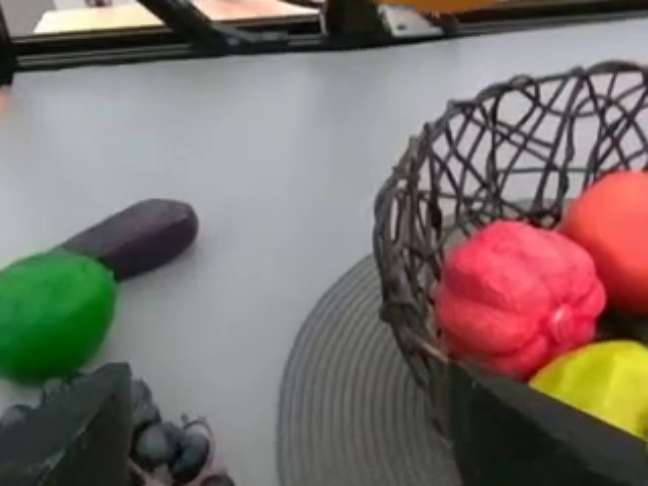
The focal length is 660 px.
Depth estimate for the yellow-green fruit at 624,393, please. (Unit: centimetres)
25.9
Could you estimate how far the spot at 325,173 is from the camera (centimetres)?
49.3
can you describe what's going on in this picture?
a gripper is over a white table with some fake-looking fruit and veg on it. on the right there's a dark woven basket holding red, orange-red and yellow pieces, sitting on a round mat. on the left there's a green piece, a long dark purple one and a bunch of dark grapes.
I want to know how far the yellow-green fruit at 624,393 is from the spot at 329,23. (Unit: centimetres)
47.7
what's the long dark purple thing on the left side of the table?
looks like an eggplant
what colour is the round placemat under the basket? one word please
gray
Find the depth of the spot at 325,114. (Unit: centimetres)
55.5
